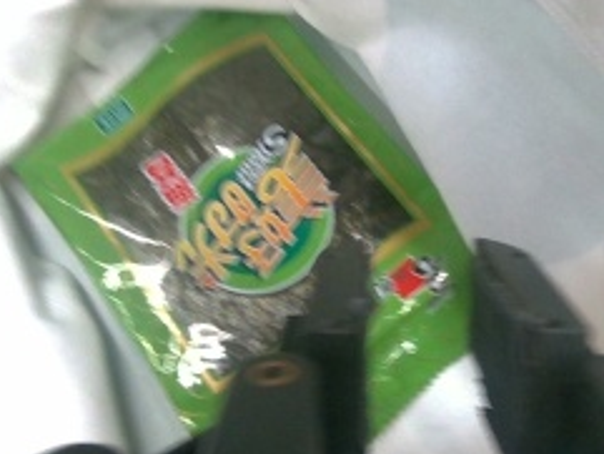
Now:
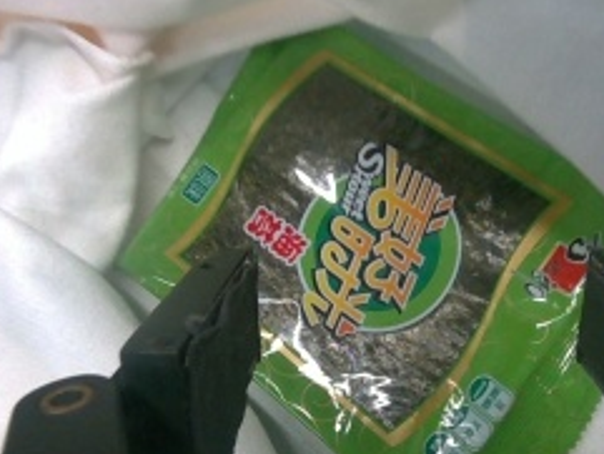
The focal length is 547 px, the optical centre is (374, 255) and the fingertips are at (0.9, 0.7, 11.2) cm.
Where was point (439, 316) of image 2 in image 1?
[292, 292]
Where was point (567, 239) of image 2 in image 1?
[417, 254]
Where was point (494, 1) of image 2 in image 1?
[411, 35]
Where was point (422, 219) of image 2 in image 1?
[303, 204]
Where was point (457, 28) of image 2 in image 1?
[378, 49]
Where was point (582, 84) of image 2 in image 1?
[460, 126]
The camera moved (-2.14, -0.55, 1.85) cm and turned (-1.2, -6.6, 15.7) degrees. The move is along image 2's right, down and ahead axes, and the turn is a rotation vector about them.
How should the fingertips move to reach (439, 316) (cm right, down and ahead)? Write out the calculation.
Match in image 1: (292, 292)
Lens distortion: small
Without the rotation = (292, 292) rotated by (1.2, 6.6, -15.7) degrees = (366, 292)
Shift in x = 366 - 439 = -73 px
Pixels from centre = 366 - 374 = -8 px
Depth = (focal length * move right - pixels from centre * move ahead) / shift = (547 * (-2.14) - (-8) * 1.85) / (-73) = (-1170.58 - (-14.8)) / (-73) = -1155.78 / (-73) = 15.8 cm
Right of the camera = (x - centre x) * depth / focal length = (439 - 374) * 15.8 / 547 = 1.9 cm
Down from the camera = (y - centre y) * depth / focal length = (316 - 255) * 15.8 / 547 = 1.8 cm
From the fingertips = (right, down, depth) - fingertips = (1.9, 1.8, 15.8) - (0.9, 0.7, 11.2) = (1.0, 1.1, 4.6) cm
Between the fingers? no
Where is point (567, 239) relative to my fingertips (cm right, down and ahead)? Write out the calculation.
Match in image 1: (417, 254)
Lens distortion: small
Without the rotation = (417, 254) rotated by (1.2, 6.6, -15.7) degrees = (477, 222)
Shift in x = 477 - 567 = -90 px
Pixels from centre = 477 - 374 = 103 px
Depth = (focal length * move right - pixels from centre * move ahead) / shift = (547 * (-2.14) - 103 * 1.85) / (-90) = (-1170.58 - 190.55) / (-90) = -1361.13 / (-90) = 15.1 cm
Right of the camera = (x - centre x) * depth / focal length = (567 - 374) * 15.1 / 547 = 5.3 cm
Down from the camera = (y - centre y) * depth / focal length = (239 - 255) * 15.1 / 547 = -0.4 cm
From the fingertips = (right, down, depth) - fingertips = (5.3, -0.4, 15.1) - (0.9, 0.7, 11.2) = (4.4, -1.1, 3.9) cm
Between the fingers? no
